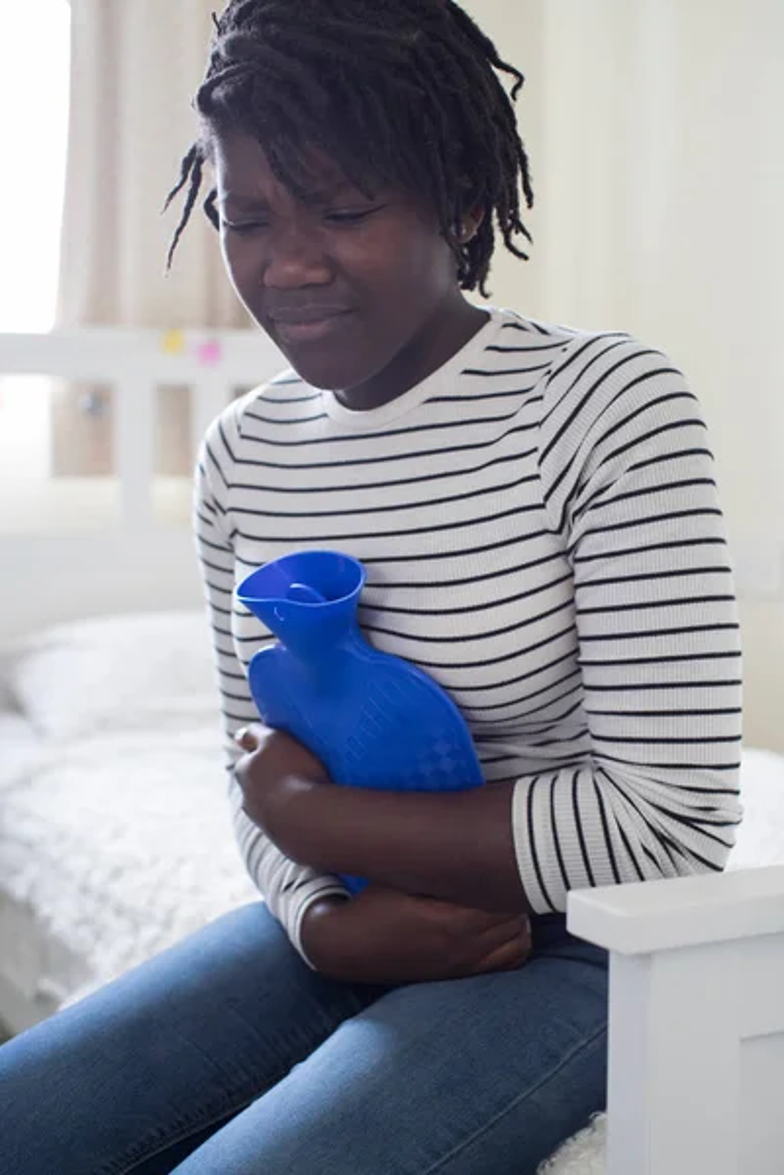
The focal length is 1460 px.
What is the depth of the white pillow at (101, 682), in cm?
271.9
